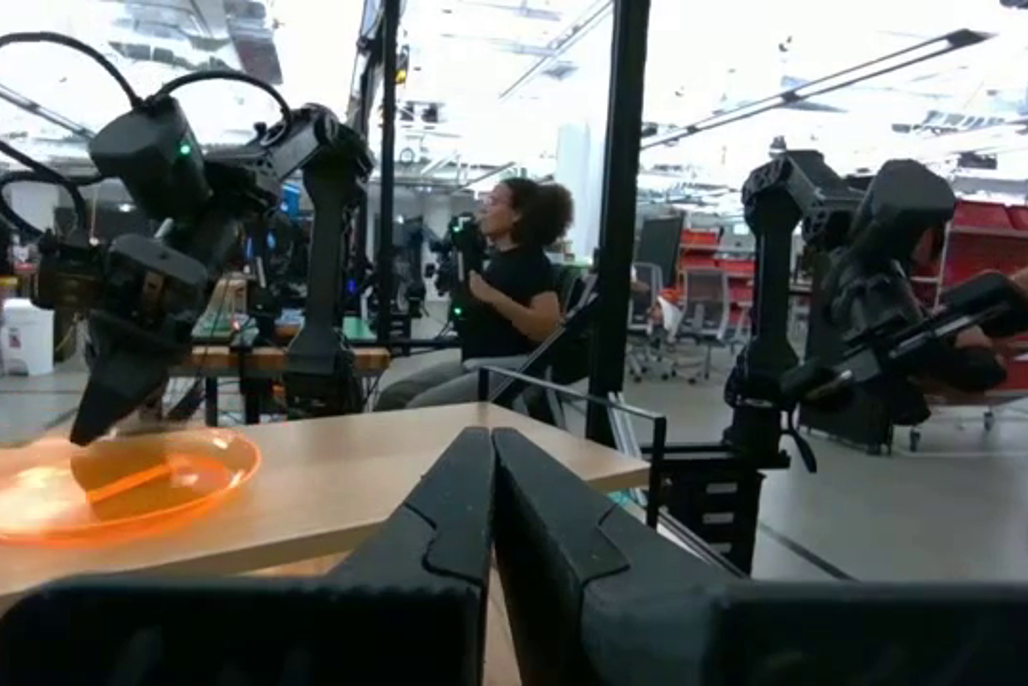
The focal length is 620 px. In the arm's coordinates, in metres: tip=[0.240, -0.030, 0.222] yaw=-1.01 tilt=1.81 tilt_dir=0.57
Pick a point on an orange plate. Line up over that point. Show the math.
Orange plate: at (48, 492)
Going straight down, the gripper lands: below the image
Gap right in the image ≈ -0.216 m
Gap up in the image ≈ 0.204 m
Image right, in the arm's axes = (cos(yaw), sin(yaw)) = (cos(-1.01), sin(-1.01)) = (0.532, -0.847)
Image up, in the arm's axes = (-sin(yaw), cos(yaw)) = (0.847, 0.532)
Move = gap right · image right + gap up · image up = -0.216 · (0.532, -0.847) + 0.204 · (0.847, 0.532) = (0.058, 0.291) m
New position = tip + move = (0.240, -0.030) + (0.058, 0.291) = (0.298, 0.261) m
Distance to move = √(0.058² + 0.291²) = 0.297 m
Lined up already (within 0.02 m)? 0.297 ≥ 0.02, so no
